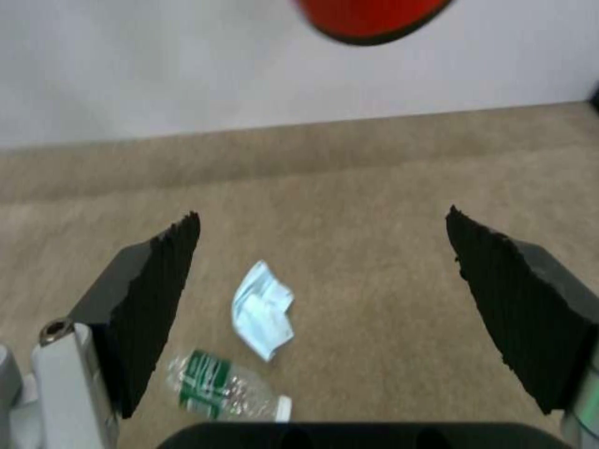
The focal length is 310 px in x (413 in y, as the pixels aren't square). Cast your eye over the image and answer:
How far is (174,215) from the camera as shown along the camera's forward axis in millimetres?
593

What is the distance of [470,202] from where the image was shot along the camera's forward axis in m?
0.60
